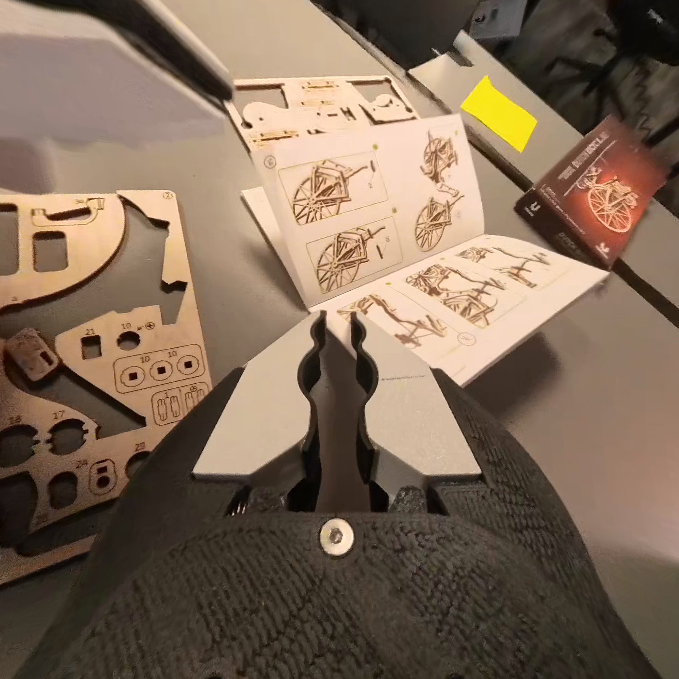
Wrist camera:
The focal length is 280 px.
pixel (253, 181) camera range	7.3 inches
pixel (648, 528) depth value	7.1 inches
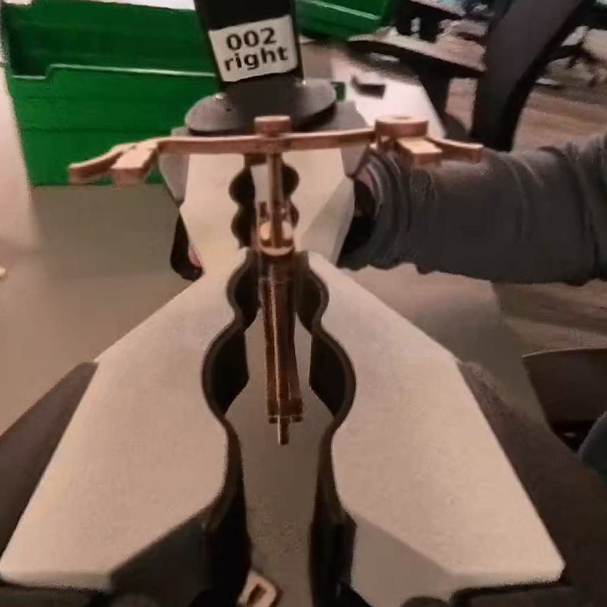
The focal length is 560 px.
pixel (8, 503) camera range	2.7 inches
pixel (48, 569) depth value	2.5 inches
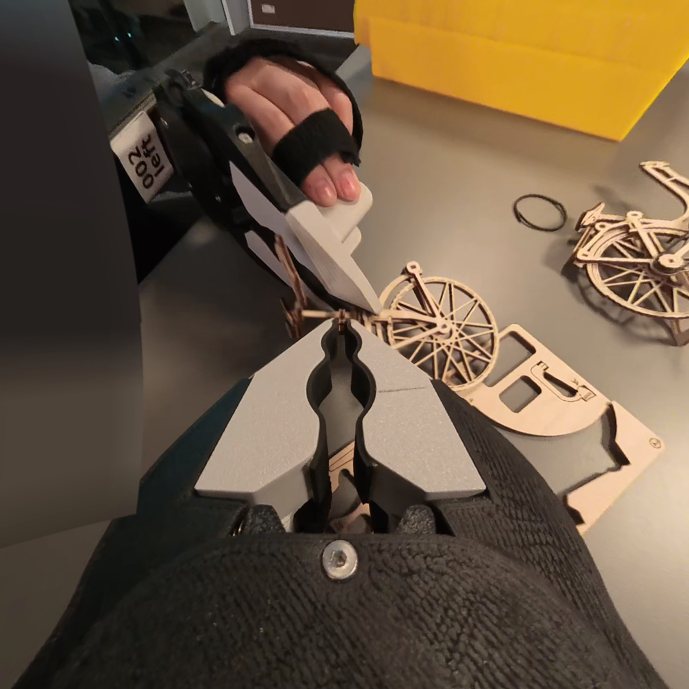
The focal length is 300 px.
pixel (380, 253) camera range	8.7 inches
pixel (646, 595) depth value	4.8 inches
